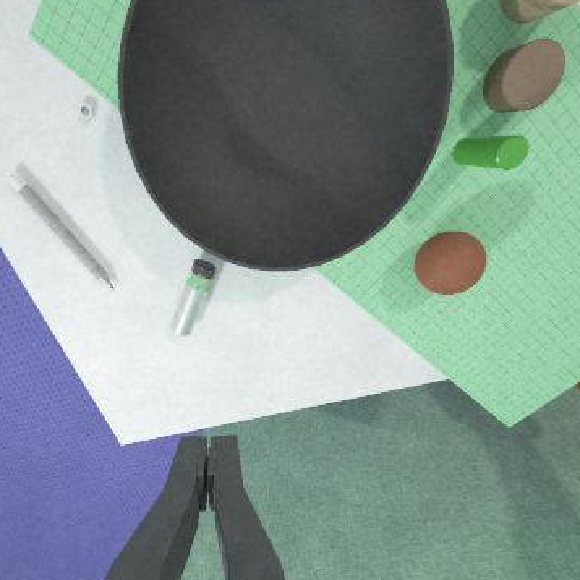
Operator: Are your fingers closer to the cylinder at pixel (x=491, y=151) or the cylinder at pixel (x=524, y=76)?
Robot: the cylinder at pixel (x=491, y=151)
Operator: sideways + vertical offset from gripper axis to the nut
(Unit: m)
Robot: left by 0.102 m, up by 0.119 m
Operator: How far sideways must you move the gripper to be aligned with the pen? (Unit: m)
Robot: left by 0.138 m
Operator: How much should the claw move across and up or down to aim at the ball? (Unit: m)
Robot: right by 0.171 m, up by 0.019 m
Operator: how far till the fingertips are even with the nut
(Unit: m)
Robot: about 0.221 m
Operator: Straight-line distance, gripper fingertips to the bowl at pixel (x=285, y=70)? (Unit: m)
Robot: about 0.260 m
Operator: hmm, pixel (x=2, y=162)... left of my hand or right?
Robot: left
